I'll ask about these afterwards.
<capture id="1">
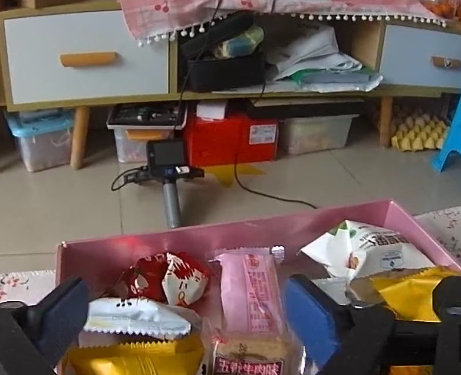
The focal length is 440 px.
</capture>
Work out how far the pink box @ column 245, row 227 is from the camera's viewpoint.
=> 0.302 metres
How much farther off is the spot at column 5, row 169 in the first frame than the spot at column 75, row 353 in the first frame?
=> 0.816 metres
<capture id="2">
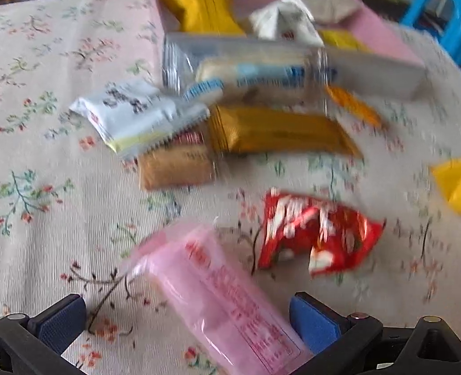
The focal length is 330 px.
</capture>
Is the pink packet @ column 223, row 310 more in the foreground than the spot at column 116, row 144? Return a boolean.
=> true
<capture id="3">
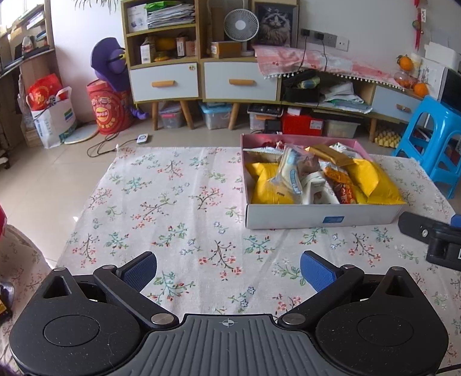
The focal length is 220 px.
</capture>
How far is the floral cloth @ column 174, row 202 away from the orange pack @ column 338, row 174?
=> 0.256 metres
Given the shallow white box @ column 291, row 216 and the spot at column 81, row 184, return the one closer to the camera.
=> the shallow white box @ column 291, row 216
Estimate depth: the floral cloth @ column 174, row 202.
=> 0.352 metres
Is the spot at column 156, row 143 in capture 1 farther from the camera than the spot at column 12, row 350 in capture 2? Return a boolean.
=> true
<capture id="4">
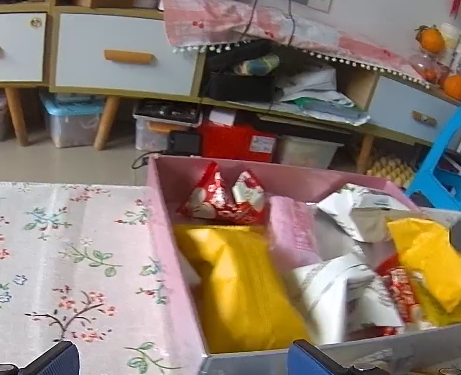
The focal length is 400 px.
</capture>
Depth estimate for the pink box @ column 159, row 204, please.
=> 0.264 metres
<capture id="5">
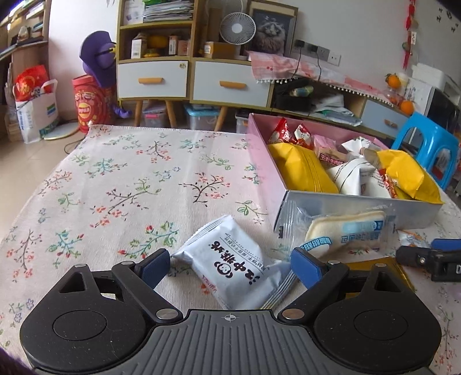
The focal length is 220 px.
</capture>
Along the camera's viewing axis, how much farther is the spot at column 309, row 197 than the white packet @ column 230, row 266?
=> 0.022 metres
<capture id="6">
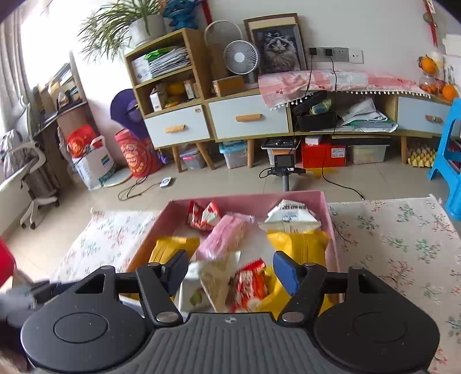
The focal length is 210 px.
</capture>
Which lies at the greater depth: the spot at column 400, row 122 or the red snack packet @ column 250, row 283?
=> the spot at column 400, row 122
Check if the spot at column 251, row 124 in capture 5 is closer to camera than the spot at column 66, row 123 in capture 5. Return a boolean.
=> true
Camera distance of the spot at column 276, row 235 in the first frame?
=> 0.313 metres
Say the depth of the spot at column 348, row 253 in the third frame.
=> 0.267 metres
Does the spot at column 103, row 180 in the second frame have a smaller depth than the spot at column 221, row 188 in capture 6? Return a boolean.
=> true
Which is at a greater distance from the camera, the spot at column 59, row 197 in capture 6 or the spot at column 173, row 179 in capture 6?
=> the spot at column 59, row 197 in capture 6
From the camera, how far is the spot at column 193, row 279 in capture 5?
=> 0.142 metres
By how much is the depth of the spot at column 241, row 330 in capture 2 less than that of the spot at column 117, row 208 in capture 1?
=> 0.814 metres
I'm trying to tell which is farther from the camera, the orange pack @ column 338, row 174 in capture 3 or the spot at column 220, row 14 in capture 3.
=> the spot at column 220, row 14 in capture 3
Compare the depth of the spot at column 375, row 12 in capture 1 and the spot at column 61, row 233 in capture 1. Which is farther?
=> the spot at column 375, row 12 in capture 1
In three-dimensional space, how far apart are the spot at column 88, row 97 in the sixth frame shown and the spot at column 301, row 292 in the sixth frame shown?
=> 1.994 metres
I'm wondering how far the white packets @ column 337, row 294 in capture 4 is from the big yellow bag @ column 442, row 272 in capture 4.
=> 0.099 metres
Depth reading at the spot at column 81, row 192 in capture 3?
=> 0.884 metres
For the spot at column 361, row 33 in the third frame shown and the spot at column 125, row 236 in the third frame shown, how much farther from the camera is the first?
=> 0.670 metres
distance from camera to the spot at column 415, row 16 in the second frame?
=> 1.018 metres
